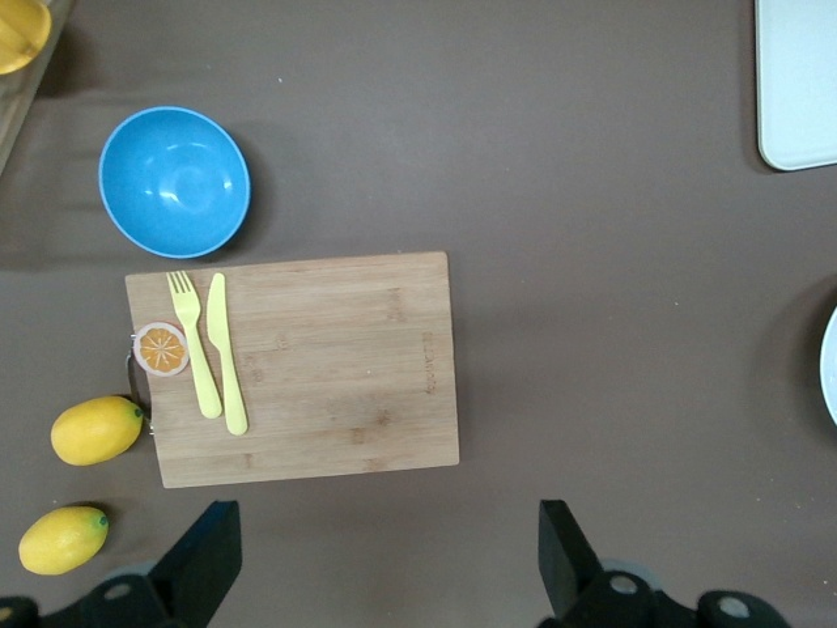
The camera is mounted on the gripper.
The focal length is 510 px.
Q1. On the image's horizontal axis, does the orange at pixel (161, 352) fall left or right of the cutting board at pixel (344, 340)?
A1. Left.

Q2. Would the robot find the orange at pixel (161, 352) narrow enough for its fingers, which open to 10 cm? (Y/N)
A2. Y.

